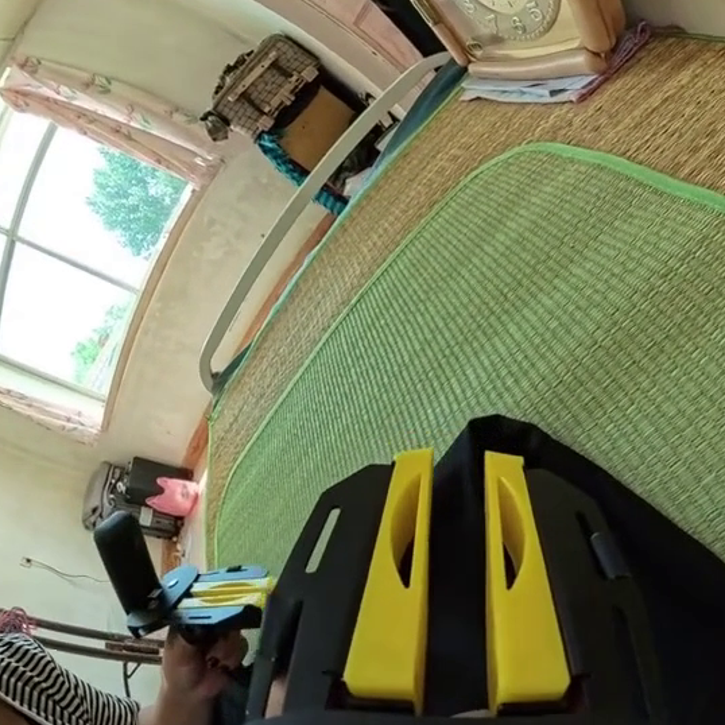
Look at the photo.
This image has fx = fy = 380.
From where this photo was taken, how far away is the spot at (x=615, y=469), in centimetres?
13.8 cm.
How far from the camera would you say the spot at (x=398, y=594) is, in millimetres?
65 mm.
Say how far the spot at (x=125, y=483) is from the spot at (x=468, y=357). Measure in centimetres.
372.8 cm.
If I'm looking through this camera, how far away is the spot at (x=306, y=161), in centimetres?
183.5 cm.
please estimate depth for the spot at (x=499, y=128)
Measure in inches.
15.3 in.
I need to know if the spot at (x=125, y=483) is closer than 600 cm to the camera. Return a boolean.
True
